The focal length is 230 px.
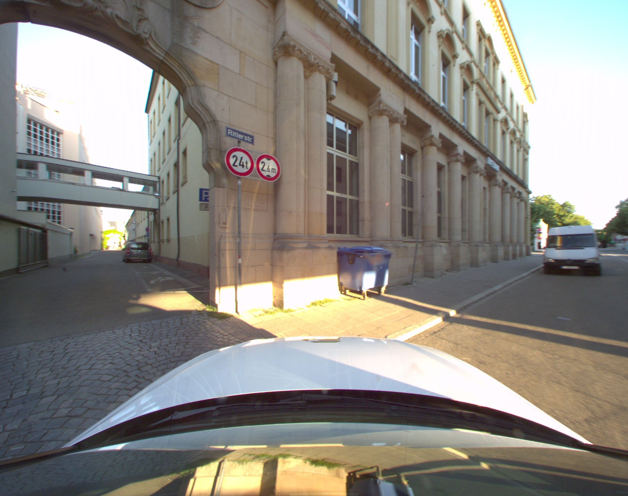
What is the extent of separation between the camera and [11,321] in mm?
4216

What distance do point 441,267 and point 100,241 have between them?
346ft

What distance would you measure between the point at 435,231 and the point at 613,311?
558 centimetres

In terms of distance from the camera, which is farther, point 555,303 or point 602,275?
point 602,275

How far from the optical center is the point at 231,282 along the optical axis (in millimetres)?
4841

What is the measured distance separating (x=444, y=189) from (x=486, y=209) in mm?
7162

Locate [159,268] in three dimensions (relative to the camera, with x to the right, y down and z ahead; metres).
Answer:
(-10.24, 1.41, 15.10)

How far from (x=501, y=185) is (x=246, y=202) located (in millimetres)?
19579

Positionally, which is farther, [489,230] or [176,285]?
[489,230]

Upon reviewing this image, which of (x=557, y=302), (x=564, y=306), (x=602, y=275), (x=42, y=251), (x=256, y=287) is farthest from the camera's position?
(x=42, y=251)

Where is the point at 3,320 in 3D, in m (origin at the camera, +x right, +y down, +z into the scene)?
(-5.64, 1.31, 4.21)

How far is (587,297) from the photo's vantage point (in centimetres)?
658

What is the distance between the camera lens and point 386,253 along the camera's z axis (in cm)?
654

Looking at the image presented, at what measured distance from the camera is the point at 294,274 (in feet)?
17.2

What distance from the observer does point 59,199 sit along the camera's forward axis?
15.9 m

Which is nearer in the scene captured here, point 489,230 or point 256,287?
point 256,287

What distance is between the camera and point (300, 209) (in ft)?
18.0

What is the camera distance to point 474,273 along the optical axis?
37.0 ft

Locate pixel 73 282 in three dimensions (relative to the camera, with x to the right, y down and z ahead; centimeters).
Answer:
(-888, 127, 853)

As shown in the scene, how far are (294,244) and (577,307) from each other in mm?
6931

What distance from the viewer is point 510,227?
70.2ft

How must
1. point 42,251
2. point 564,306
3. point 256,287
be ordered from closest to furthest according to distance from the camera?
point 256,287
point 564,306
point 42,251

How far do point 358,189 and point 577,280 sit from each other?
1002 centimetres
